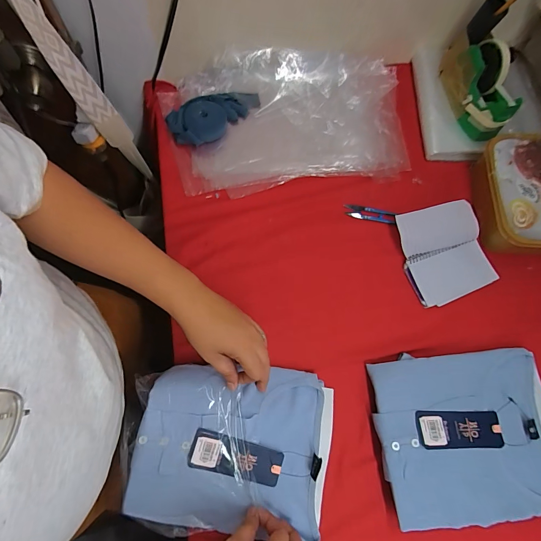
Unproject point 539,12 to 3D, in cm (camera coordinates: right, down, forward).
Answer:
(50.1, -48.1, 59.3)

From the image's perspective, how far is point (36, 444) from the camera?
8.92 inches

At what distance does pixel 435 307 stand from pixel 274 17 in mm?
635

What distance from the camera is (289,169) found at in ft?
1.906

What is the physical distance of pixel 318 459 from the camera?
1.392 feet

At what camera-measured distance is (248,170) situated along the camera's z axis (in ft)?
1.906

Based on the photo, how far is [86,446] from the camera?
0.957 feet

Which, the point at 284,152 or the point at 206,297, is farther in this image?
the point at 284,152

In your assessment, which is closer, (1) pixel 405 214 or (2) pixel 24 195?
(2) pixel 24 195

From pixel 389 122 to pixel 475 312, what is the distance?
385 millimetres

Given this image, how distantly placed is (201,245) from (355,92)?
418 millimetres

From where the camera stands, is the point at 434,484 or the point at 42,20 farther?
the point at 434,484

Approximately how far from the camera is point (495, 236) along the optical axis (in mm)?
547

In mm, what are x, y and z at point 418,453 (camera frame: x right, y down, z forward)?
(198, 245, 426)

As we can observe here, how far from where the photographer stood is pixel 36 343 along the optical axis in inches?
8.74

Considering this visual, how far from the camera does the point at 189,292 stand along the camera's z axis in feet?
1.257

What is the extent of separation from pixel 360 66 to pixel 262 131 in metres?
0.243

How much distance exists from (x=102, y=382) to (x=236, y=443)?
200 millimetres

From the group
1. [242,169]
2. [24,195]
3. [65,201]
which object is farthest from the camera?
[242,169]

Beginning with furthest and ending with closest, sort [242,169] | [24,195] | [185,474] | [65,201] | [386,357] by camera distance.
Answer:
[242,169] → [386,357] → [185,474] → [65,201] → [24,195]

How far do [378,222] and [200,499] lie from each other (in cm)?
49.8

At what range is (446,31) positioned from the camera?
631 mm

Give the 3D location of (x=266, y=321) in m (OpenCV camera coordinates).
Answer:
(-0.007, 0.082, 0.509)
